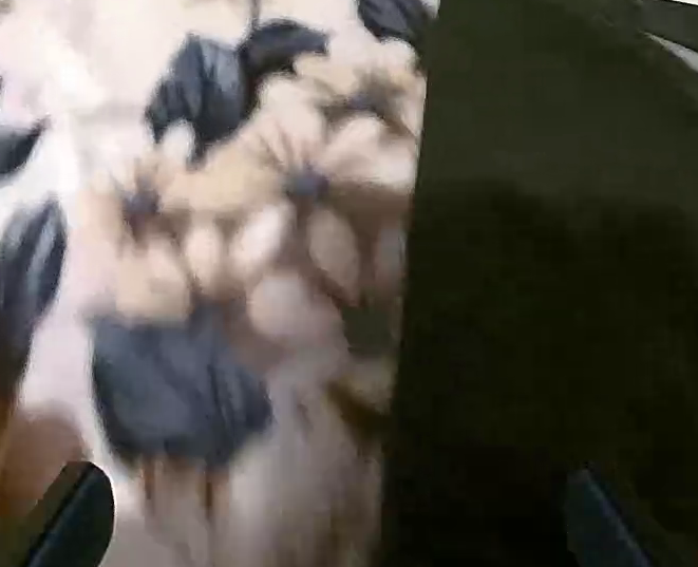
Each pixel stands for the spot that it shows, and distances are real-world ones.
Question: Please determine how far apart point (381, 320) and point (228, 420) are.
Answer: 1.8 inches

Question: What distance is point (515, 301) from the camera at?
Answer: 6.2 inches

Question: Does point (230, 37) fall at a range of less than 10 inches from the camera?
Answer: yes

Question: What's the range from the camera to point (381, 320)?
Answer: 6.2 inches

